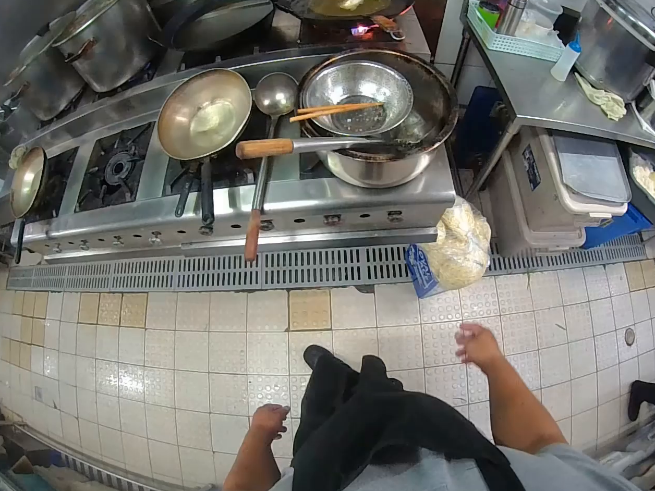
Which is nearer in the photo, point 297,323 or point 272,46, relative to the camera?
point 272,46

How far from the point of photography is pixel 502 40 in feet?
2.625

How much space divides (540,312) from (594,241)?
608 mm

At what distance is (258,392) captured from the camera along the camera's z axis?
4.413ft

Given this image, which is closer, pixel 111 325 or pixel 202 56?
pixel 202 56

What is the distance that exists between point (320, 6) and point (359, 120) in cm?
41.7

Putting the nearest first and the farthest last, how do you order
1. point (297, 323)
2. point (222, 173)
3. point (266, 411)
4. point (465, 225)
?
point (266, 411)
point (222, 173)
point (465, 225)
point (297, 323)

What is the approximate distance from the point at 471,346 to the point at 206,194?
65.5 cm

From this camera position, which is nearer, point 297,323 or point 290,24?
point 290,24

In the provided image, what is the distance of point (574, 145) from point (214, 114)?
48.70 inches

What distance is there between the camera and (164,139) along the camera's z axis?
76.3 centimetres

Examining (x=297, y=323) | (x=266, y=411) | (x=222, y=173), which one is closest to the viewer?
(x=266, y=411)

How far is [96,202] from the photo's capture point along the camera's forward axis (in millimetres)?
861

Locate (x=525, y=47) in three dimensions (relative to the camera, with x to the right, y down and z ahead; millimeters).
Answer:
(672, -702, 800)

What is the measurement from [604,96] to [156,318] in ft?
7.285

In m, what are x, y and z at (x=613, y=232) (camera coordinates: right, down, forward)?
(1.738, -0.094, 1.377)

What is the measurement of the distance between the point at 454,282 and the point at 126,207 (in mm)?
1084

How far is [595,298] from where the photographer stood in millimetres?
1311

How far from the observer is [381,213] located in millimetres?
838

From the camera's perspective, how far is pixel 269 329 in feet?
4.671

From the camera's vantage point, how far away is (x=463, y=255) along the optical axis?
3.256ft

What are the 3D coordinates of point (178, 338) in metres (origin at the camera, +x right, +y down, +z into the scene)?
(-0.757, 0.463, 1.447)

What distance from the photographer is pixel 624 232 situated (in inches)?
54.11
